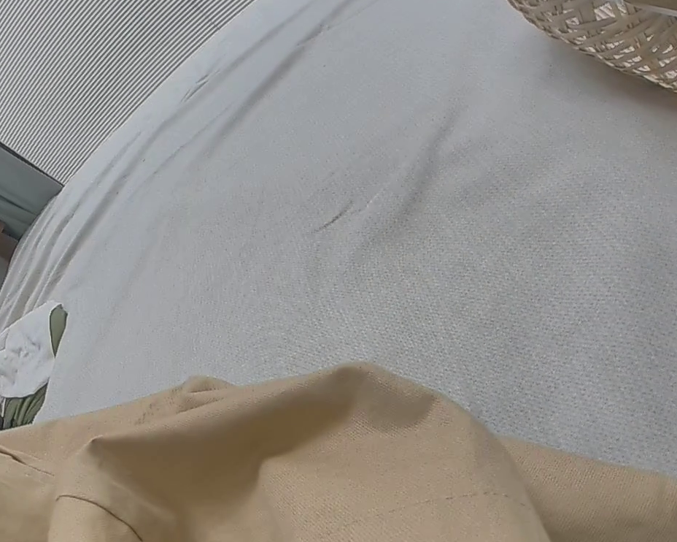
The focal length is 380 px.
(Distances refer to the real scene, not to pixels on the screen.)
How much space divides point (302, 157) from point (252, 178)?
0.170 feet

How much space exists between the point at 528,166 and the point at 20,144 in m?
1.45

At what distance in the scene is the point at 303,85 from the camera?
1.231 feet

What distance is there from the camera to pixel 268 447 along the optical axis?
0.11 metres

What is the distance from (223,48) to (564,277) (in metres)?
0.78

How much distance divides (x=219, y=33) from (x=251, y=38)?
0.32 metres

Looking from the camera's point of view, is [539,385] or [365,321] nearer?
[539,385]

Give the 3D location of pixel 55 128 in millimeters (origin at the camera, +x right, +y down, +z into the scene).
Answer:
(-885, -516, 1014)

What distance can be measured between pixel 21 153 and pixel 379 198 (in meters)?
1.39

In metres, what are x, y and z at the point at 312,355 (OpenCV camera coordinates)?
(-0.013, 0.043, 0.191)

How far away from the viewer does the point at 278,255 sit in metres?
0.25

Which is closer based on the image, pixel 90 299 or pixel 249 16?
pixel 90 299

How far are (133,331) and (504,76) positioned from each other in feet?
1.13

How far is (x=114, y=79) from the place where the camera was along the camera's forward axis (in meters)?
1.00

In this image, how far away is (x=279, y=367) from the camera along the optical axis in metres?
0.20

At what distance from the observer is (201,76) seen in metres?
0.66

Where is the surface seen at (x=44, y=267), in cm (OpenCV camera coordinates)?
(-60.0, -3.3, 64.0)

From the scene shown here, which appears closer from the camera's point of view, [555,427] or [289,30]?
[555,427]

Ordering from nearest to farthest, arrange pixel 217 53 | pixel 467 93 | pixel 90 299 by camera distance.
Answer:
pixel 467 93, pixel 90 299, pixel 217 53

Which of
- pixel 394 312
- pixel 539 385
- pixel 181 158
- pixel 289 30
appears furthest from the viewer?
pixel 289 30

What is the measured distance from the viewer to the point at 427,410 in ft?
0.34

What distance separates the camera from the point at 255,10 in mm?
773

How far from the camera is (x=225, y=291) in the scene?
0.849 feet
